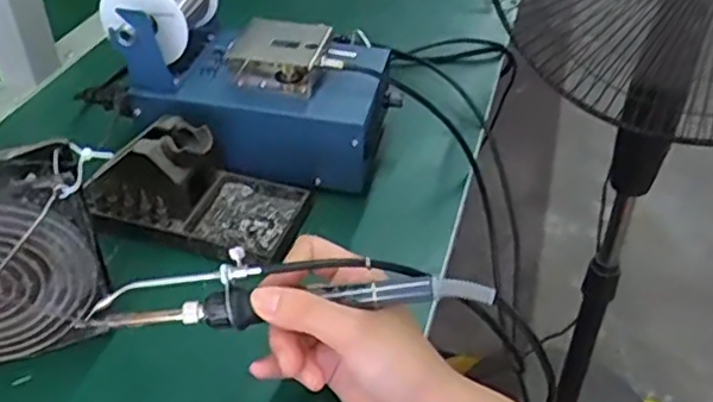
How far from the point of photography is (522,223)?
162.4cm

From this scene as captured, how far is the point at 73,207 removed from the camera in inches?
14.74

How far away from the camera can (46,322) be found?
40.7 centimetres

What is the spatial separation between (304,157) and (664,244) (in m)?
1.269

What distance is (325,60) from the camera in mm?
529

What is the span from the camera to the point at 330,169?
0.521 meters

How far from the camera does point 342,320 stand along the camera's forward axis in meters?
0.348

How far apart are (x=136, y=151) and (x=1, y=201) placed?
0.379ft

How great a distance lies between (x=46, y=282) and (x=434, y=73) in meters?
0.399

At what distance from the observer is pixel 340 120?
49.1 cm

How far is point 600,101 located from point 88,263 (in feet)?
1.579

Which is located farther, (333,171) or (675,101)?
(675,101)

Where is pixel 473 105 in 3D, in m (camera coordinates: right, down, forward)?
(0.104, -0.085, 0.629)

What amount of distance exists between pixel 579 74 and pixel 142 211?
412mm

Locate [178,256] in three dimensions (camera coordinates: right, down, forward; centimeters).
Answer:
(-12.2, 3.8, 48.4)

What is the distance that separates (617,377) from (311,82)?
3.327 ft

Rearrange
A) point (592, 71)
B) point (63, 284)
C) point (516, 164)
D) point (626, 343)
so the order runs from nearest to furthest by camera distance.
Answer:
point (63, 284)
point (592, 71)
point (626, 343)
point (516, 164)

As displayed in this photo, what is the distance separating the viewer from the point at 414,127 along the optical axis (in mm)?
560

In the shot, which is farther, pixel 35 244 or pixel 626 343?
pixel 626 343

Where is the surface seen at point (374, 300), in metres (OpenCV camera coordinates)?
(0.009, 0.050, 0.357)

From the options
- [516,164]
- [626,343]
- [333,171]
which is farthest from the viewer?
[516,164]

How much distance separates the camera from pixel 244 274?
0.362m

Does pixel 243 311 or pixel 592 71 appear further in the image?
pixel 592 71
